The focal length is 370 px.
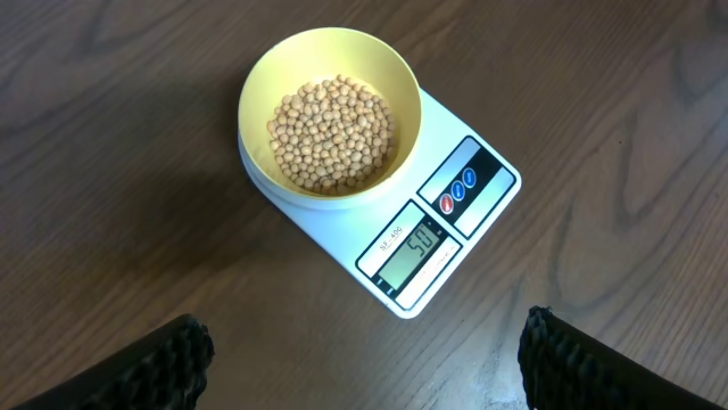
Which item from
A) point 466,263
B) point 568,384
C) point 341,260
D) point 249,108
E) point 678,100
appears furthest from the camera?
point 678,100

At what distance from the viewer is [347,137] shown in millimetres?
271

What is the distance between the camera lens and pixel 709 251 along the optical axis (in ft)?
1.02

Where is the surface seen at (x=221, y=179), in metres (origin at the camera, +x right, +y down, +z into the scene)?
(-0.124, -0.022, 0.312)

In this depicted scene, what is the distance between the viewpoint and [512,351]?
0.941 feet

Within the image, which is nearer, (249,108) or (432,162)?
(249,108)

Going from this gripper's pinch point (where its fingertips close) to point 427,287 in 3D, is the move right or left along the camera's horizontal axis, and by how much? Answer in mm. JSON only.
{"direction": "right", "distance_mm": 46}

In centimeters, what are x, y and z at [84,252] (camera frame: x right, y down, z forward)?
(-22.8, 3.7, 29.5)

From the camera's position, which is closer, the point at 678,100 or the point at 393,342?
the point at 393,342

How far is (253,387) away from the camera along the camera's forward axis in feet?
0.90

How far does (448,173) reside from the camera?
11.74 inches

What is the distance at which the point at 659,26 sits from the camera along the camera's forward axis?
36.0cm

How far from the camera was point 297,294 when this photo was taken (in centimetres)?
29.2

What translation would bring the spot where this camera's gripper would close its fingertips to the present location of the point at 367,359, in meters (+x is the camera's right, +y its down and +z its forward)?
(0.001, 0.084, 0.187)

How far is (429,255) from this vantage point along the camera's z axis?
28.5cm

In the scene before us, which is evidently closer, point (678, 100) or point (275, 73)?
point (275, 73)

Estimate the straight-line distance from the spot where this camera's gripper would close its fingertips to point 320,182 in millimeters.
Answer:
180

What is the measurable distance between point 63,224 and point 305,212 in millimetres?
203

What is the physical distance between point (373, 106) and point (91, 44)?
276 mm

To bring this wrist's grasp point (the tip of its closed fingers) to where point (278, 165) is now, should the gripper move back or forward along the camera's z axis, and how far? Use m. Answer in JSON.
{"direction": "forward", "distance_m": 0.169}

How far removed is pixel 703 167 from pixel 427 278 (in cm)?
27.4

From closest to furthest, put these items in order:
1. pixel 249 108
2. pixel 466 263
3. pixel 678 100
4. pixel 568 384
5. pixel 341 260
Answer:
1. pixel 568 384
2. pixel 249 108
3. pixel 341 260
4. pixel 466 263
5. pixel 678 100

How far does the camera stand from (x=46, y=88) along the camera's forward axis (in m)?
0.33

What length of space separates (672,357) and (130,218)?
0.45 m

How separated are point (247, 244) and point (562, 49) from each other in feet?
1.12

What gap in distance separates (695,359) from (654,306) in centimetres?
4.7

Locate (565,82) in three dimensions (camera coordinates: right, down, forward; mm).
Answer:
(185, -115, 343)
